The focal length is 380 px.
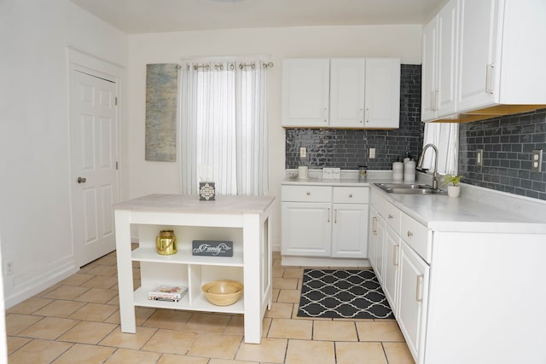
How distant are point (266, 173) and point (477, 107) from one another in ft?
9.06

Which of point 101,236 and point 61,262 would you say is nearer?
point 61,262

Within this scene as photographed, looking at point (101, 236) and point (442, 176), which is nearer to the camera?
point (442, 176)

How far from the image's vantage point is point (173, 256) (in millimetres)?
2604

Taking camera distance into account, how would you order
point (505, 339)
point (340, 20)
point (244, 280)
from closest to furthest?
point (505, 339) < point (244, 280) < point (340, 20)

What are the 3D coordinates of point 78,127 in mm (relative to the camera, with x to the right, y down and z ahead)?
(-2003, -564, 3912)

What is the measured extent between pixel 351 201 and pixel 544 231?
2.17 metres

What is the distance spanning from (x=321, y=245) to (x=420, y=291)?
199 cm

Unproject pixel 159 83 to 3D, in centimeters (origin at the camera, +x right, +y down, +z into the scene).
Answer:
(-143, -123, 477)

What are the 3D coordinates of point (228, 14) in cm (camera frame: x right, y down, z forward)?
(-49, -181, 411)

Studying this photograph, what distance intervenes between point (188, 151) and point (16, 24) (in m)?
2.11

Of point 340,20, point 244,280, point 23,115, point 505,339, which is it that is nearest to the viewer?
point 505,339

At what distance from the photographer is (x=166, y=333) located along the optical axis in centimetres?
263

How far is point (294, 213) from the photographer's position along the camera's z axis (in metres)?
4.02

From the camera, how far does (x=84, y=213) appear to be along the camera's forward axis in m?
4.03

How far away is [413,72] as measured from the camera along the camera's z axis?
4.35 meters

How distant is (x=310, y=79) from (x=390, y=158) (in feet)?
4.36

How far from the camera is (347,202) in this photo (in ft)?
13.0

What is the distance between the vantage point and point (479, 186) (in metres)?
2.80

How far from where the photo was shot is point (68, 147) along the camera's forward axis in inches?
147

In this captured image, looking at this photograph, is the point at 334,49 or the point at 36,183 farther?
the point at 334,49

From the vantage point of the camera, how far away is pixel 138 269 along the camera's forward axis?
3.91 m

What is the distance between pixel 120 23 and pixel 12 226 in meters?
2.58
